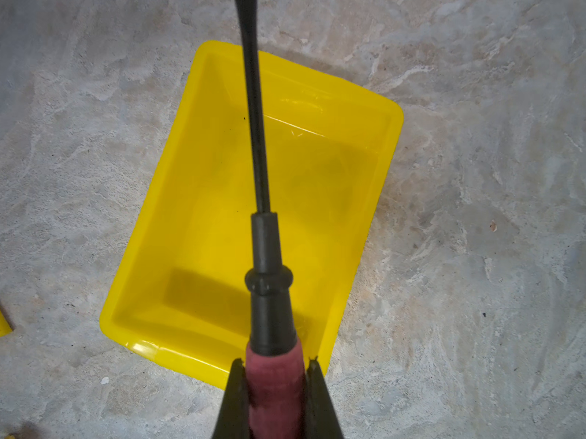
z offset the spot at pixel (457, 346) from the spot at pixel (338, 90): 1.7 inches
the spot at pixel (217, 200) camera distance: 10.9 inches
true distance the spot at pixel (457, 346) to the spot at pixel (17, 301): 19.1 inches
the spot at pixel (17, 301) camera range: 10.9 inches
